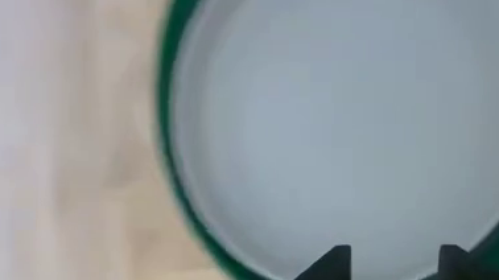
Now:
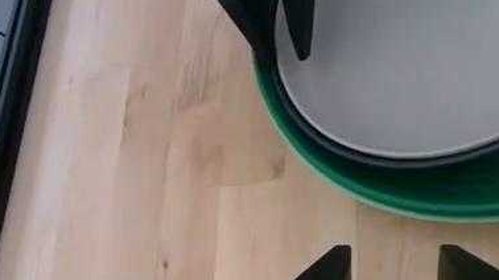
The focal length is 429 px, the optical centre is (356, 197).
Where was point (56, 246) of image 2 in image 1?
out of view
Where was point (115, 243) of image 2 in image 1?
out of view
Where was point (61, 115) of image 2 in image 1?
out of view
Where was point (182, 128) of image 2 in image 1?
[116, 207]
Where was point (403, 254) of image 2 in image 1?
out of view
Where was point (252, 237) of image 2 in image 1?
out of view
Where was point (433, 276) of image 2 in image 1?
out of view
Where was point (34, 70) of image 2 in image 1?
out of view
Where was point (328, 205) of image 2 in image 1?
out of view
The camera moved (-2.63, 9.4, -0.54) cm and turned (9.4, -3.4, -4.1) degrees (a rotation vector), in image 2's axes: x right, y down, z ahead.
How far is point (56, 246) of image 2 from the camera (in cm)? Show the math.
In image 1: out of view, so can't triangulate
Estimated depth ~ 31.8 cm
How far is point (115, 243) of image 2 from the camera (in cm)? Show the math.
In image 1: out of view, so can't triangulate
Estimated depth ~ 30.0 cm
